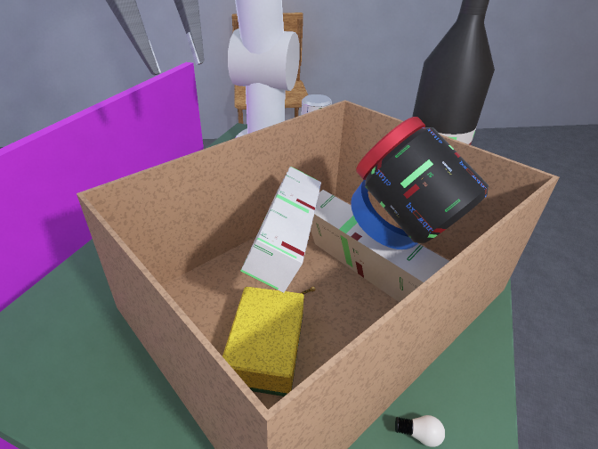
(1) From this vantage point, how far off is the box at (x=369, y=254)? Tell me briefly.
Solution: Approximately 0.483 m.
(2) From this vantage point, how far off is pixel (x=230, y=345)? Tell me briefly.
Solution: Approximately 0.407 m.
(3) From this vantage point, how far off is pixel (x=419, y=434)? Tell me briefly.
Solution: Approximately 0.369 m.
(4) From this vantage point, how far off is pixel (x=108, y=343)? Tell me briefly.
Solution: Approximately 0.448 m.
(5) From this vantage point, how far off is the jar at (x=421, y=180)? Tell me briefly.
Solution: Approximately 0.369 m.
(6) From this vantage point, how far off is the sponge at (x=266, y=339)? Tell me briefly.
Solution: Approximately 0.415 m.
(7) dist the box at (x=369, y=254) to the jar at (x=421, y=180)? Tell me briefly.
Solution: Close to 0.139 m.
(8) What's farther from the viewpoint: pixel (x=541, y=301) or the bulb at (x=422, y=429)? Tell me briefly.
Solution: Farther: pixel (x=541, y=301)
